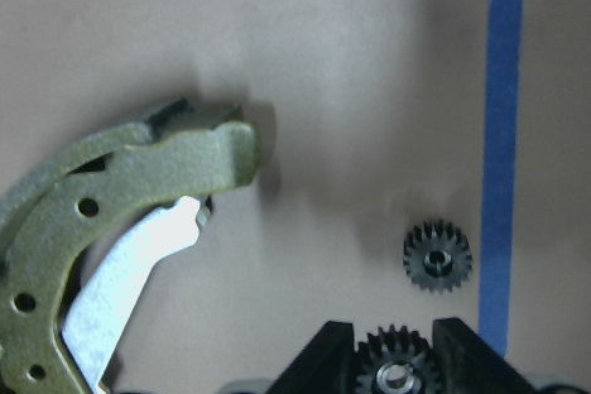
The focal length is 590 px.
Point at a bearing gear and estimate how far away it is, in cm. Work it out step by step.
Location: (436, 246)
Edge pixels: (438, 220), (438, 291)
Apparent size = 291 − 220 = 71 px
Real size ≈ 2.3 cm
Distance from the camera = focal length × real size / apparent size = 590 × 2.3 / 71 = 19.1 cm
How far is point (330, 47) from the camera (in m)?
0.178
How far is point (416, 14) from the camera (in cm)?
17.4
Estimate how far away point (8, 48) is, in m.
0.184
